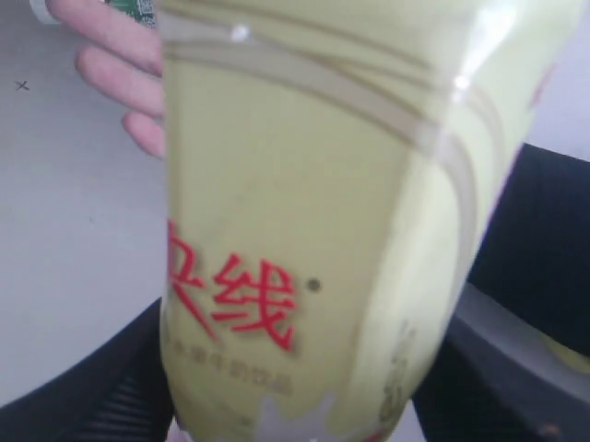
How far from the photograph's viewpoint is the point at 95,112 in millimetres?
336

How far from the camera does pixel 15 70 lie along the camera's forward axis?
32.8 cm

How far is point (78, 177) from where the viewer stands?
33.5 cm

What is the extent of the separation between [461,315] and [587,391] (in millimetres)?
123

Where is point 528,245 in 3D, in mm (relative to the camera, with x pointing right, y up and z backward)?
(148, -25, -289)

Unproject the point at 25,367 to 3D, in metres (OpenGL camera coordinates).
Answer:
(-0.194, -0.118, -0.332)

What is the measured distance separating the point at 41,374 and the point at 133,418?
30.5 cm

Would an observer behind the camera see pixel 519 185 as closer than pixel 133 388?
No

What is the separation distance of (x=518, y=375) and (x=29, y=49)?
1.204 feet

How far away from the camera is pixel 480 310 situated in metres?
0.375

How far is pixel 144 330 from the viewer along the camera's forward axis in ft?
0.315

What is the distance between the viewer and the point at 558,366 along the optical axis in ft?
1.235

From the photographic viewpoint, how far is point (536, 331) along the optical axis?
380mm

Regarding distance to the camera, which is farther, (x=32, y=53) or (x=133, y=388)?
(x=32, y=53)

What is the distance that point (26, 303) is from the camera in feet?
1.088

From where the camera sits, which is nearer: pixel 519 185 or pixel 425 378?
pixel 425 378

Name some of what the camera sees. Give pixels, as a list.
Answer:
- bottle [323,231]

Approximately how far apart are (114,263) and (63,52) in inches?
6.23
